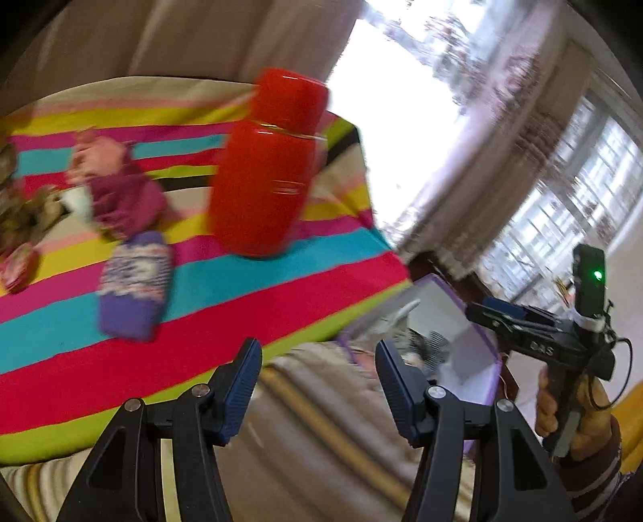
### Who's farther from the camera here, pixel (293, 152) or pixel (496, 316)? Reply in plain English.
Pixel (293, 152) is the more distant one.

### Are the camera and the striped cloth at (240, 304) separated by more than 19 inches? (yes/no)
No.

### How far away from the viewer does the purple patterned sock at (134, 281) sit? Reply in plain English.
Depth: 7.9 inches.

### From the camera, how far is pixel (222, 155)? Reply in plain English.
Roughly 9.6 inches from the viewpoint.

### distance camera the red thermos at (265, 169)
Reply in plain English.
That's 9.2 inches.

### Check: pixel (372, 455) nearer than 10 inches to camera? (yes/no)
Yes.

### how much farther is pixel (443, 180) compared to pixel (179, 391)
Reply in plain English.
Something like 33.2 inches.

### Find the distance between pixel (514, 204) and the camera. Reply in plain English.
The camera is 46.6 inches from pixel (514, 204).

